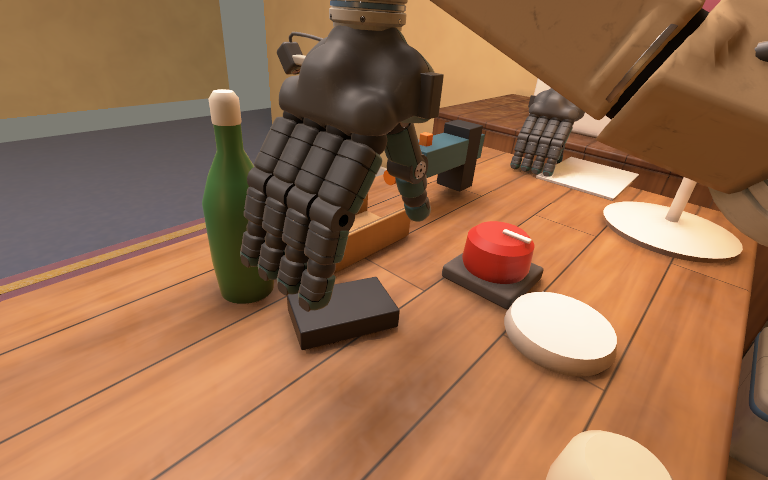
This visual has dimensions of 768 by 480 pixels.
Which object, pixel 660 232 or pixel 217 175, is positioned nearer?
pixel 217 175

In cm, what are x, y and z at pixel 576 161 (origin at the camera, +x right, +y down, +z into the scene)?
(53.3, -21.7, 111.6)

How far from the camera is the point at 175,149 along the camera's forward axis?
10.601 feet

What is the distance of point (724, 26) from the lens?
0.627 feet

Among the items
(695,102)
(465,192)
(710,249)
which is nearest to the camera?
(695,102)

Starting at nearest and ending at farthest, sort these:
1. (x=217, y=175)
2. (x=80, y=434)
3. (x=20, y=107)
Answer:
(x=80, y=434) < (x=217, y=175) < (x=20, y=107)

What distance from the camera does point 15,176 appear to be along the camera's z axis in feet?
8.463

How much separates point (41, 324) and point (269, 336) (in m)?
0.258

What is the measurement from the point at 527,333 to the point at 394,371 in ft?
0.526

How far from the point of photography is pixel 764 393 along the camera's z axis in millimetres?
623

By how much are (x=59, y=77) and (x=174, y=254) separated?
14.872ft

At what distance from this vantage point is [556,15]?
22.0cm

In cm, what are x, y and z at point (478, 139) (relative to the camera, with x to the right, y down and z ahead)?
(19.0, -20.2, 80.9)

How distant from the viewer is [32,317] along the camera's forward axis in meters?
0.468

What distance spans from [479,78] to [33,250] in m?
2.378

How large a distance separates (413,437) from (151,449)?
0.739 feet

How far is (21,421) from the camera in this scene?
356 mm

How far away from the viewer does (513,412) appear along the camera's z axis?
398 mm

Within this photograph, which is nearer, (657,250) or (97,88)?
(657,250)

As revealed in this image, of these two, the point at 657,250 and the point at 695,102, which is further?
the point at 657,250

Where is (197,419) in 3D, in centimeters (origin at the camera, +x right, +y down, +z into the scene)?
(-17.1, 16.4, 36.9)

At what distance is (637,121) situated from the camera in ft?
0.706

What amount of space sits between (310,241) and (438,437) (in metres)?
0.218
